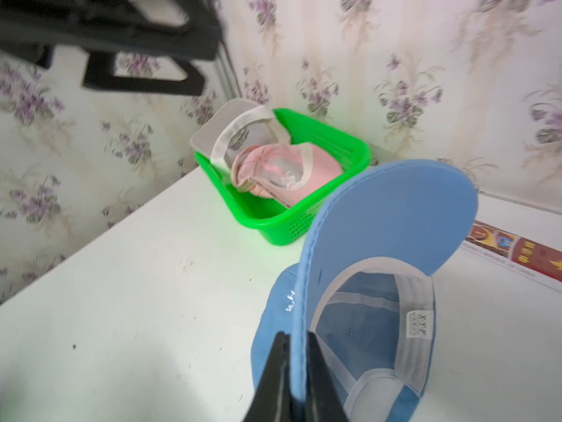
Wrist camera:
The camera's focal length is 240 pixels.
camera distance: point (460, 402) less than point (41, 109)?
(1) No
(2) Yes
2
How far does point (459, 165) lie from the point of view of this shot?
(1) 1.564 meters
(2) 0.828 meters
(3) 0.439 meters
3
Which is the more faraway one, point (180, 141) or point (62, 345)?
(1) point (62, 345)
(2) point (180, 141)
2
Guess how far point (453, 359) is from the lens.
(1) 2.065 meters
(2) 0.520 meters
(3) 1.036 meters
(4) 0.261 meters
4
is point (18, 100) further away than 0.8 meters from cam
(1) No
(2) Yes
1
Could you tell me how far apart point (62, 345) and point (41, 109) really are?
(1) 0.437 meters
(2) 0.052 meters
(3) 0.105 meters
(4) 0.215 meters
1
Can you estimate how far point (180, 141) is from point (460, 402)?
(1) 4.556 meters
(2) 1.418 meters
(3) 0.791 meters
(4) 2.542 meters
3
